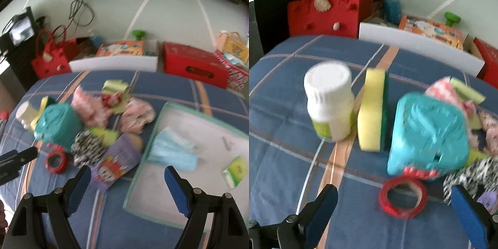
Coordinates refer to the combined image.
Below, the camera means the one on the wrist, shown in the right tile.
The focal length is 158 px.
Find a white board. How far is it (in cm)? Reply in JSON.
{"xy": [419, 44], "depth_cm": 39.3}
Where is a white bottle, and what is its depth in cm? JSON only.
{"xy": [330, 101], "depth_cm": 14.4}
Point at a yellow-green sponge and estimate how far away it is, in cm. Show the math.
Pixel: (372, 111)
Endpoints: (359, 109), (387, 110)
Apparent size = √((387 - 359)² + (110 - 109)²) = 28 px
Actual size ≈ 3.0 cm
Distance from the camera = focal length · actual size / apparent size = 158 · 3.0 / 28 = 16.9 cm
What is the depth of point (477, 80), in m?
0.38
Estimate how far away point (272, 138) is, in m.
0.19
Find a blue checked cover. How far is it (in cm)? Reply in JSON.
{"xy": [266, 152], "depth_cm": 17.9}
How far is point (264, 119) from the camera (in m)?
0.20
